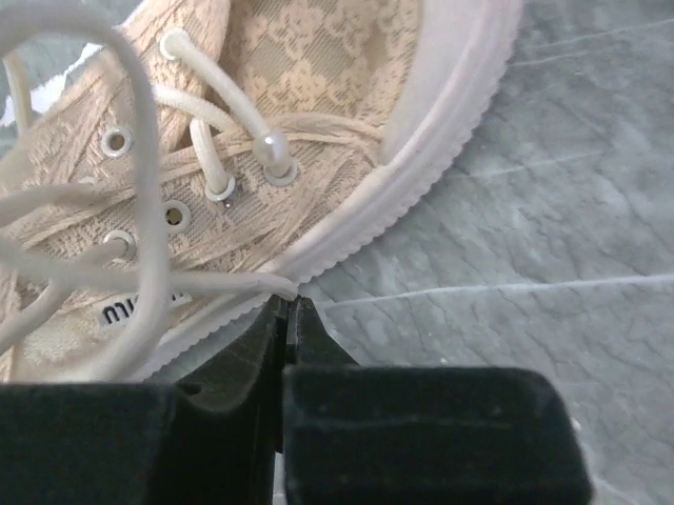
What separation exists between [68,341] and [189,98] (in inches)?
2.84

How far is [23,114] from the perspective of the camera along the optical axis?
0.589 ft

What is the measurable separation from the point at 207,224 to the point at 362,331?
0.076 meters

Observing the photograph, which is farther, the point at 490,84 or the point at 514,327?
the point at 514,327

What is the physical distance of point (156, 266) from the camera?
0.108 m

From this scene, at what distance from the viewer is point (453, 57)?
112mm

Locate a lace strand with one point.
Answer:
(204, 282)

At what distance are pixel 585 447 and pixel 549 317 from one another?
47 mm

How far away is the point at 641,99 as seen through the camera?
0.489ft

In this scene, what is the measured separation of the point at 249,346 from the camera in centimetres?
9.9

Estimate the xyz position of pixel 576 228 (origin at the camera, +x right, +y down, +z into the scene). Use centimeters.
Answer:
(7.9, -0.8, 15.6)

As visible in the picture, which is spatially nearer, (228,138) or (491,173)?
(228,138)

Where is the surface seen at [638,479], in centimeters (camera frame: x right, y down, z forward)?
(10.2, 7.7, 16.0)

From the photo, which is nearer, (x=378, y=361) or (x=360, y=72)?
(x=360, y=72)

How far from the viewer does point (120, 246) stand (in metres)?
0.117

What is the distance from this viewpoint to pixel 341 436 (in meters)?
0.032

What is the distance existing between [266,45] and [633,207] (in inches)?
5.00

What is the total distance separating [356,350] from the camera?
0.563 feet
